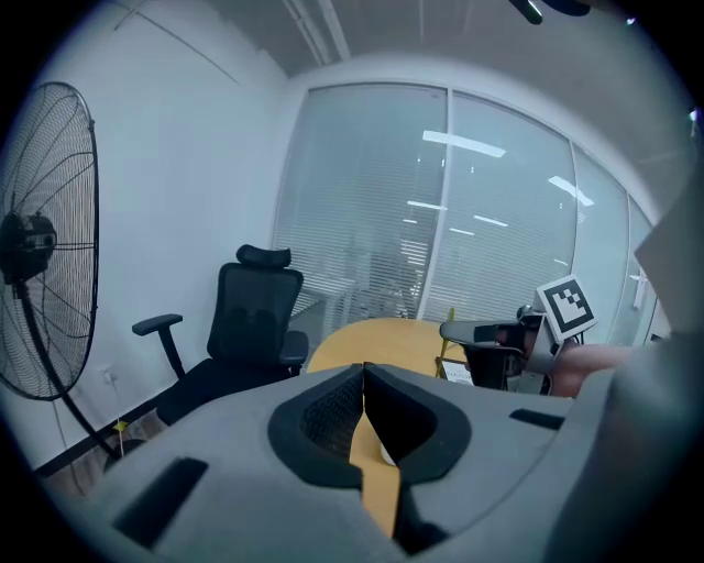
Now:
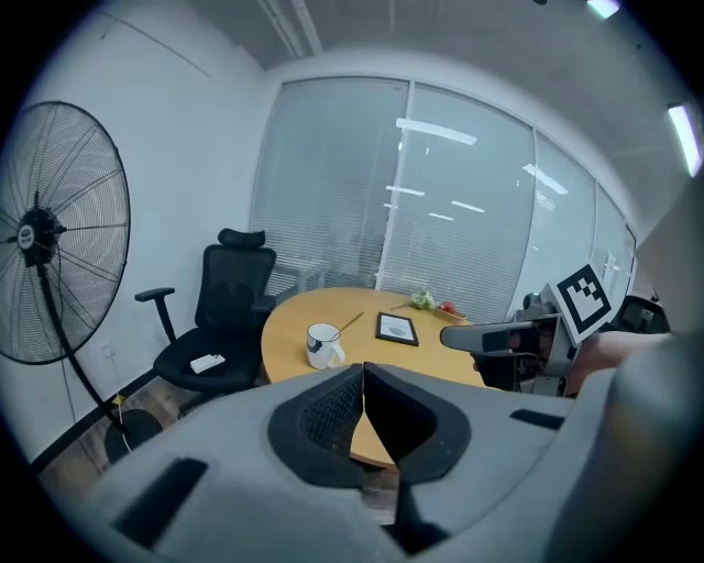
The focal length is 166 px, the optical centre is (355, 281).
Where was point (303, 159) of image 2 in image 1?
[333, 169]
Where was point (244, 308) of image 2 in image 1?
[265, 338]
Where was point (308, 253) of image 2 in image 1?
[337, 275]
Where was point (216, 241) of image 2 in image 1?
[234, 259]
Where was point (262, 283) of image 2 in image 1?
[286, 309]
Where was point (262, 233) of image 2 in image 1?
[287, 252]
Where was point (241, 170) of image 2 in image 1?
[263, 180]
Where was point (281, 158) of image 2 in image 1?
[308, 168]
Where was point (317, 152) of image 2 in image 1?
[349, 161]
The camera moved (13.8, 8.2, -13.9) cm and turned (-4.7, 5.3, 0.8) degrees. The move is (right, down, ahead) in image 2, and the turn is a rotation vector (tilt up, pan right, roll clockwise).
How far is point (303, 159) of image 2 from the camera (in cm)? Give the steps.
In image 1: (333, 169)
Lens distortion: too large to triangulate
Estimated depth ≈ 98.1 cm
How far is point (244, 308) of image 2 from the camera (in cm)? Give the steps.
In image 1: (265, 338)
Lens distortion: too large to triangulate
Estimated depth ≈ 89.6 cm
